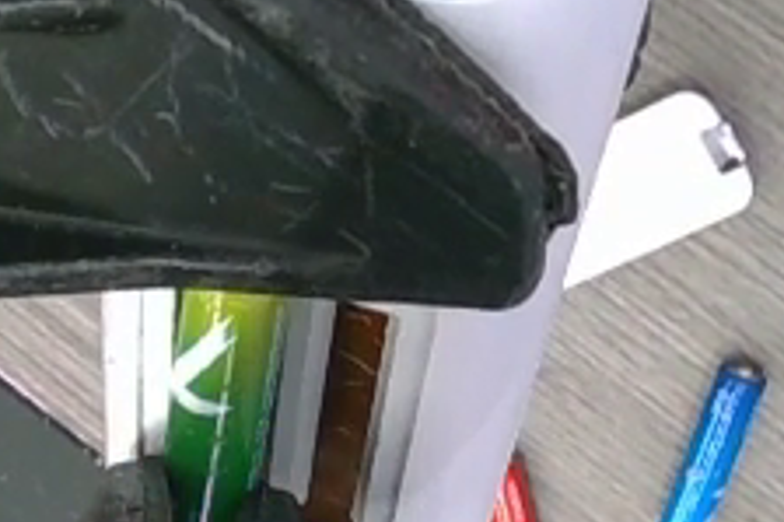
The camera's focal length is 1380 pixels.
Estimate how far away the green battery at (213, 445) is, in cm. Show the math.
Actual size ≈ 1.0 cm
Edge pixels: (164, 441), (269, 450)
Size in the image = √((269 - 164)² + (450 - 441)²) = 105 px
Distance from the camera = focal length × actual size / size in the image = 1380 × 1.0 / 105 = 13.1 cm
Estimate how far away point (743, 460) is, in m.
0.30
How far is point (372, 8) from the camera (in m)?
0.09
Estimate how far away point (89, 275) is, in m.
0.11
